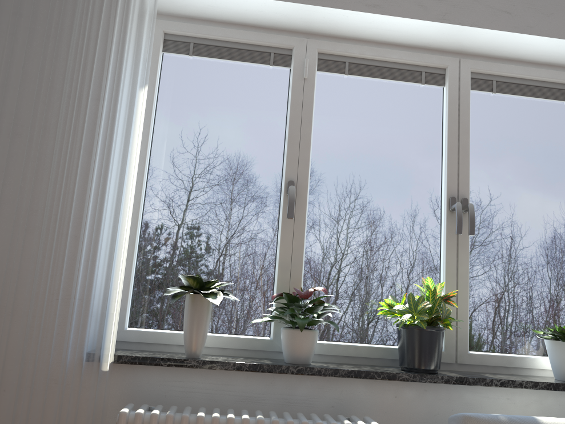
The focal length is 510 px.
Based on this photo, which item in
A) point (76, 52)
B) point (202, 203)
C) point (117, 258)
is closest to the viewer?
point (117, 258)

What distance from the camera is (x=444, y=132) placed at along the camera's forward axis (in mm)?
2426

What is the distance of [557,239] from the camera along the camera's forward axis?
240cm

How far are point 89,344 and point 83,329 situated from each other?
0.06 meters

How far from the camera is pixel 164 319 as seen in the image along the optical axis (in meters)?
2.14

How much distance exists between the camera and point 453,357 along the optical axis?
2.20 m

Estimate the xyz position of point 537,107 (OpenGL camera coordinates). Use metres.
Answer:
(1.27, 0.52, -2.53)

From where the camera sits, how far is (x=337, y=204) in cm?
232

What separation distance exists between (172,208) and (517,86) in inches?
70.4

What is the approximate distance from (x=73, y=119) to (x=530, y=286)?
2.11 meters

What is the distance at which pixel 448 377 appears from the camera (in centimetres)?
194

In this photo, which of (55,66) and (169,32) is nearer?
(55,66)

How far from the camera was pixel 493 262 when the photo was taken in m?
2.35

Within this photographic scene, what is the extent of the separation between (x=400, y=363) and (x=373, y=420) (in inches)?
10.1

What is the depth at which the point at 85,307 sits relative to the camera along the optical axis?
1817 millimetres

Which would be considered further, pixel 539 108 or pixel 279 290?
pixel 539 108

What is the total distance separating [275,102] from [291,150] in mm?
260

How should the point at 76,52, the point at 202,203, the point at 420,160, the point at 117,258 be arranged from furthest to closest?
the point at 420,160, the point at 202,203, the point at 76,52, the point at 117,258

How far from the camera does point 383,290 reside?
2.27 m

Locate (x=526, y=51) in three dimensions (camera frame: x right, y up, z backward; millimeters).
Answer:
(1171, 771, -2438)

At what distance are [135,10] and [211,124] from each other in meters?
0.56

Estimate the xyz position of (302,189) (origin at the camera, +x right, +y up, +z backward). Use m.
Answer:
(0.09, 0.10, -2.27)

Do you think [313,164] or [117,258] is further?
[313,164]
